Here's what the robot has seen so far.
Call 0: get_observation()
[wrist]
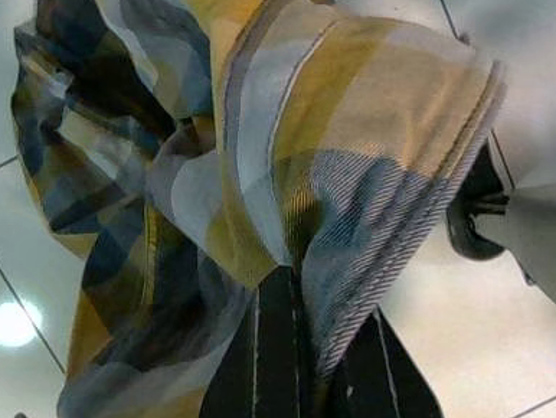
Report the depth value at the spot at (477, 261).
690 mm
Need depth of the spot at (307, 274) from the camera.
86 mm
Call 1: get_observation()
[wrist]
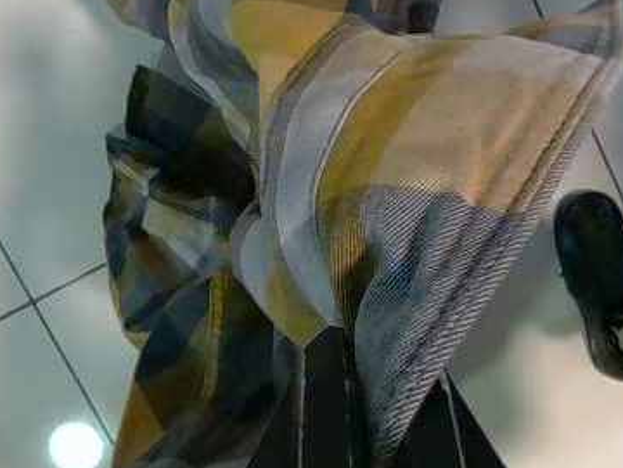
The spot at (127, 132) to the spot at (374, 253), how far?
605 mm
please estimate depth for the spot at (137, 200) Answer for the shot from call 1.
637 mm
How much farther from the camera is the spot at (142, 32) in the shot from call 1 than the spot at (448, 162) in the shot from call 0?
569 mm
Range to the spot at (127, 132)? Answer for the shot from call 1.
660 mm
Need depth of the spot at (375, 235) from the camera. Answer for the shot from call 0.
81 mm
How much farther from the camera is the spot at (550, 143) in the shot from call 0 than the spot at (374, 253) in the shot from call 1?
593 mm
